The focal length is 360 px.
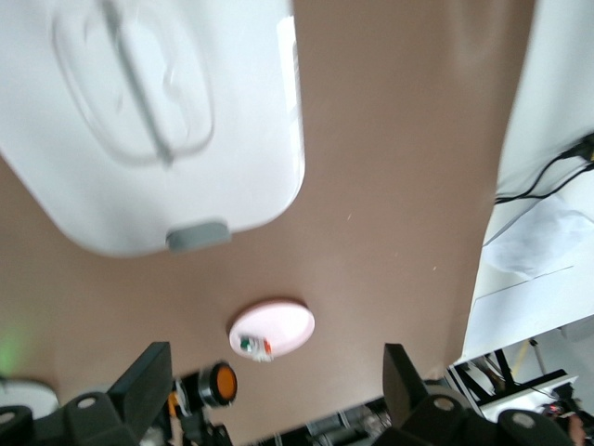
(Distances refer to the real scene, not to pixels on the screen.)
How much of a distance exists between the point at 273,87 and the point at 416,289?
655mm

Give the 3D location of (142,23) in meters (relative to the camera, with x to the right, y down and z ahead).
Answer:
(-0.106, -0.137, 0.240)

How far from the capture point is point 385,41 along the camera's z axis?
439mm

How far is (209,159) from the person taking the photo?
313 mm

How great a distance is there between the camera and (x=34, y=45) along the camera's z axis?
0.764 ft

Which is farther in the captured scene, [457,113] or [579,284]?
[579,284]

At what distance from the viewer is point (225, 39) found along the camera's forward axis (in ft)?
0.845

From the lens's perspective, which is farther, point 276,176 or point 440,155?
point 440,155

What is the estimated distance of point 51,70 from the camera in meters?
0.243

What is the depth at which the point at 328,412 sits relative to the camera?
3.812 feet

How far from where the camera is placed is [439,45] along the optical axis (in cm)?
46.0

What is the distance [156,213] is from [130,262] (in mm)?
274

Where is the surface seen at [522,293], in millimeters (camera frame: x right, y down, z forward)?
(613, 183, 986)

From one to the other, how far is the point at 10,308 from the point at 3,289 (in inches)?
1.72

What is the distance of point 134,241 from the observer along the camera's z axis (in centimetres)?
35.1

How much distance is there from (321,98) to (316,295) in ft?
1.356

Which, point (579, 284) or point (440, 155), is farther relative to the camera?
point (579, 284)
